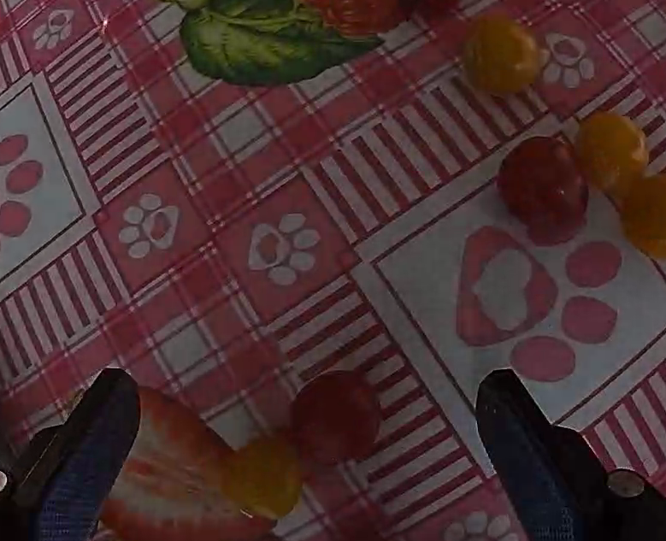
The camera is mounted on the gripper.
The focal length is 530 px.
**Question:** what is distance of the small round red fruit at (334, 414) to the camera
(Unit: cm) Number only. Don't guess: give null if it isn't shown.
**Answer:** 11.7

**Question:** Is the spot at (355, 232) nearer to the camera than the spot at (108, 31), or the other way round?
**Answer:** spot at (355, 232)

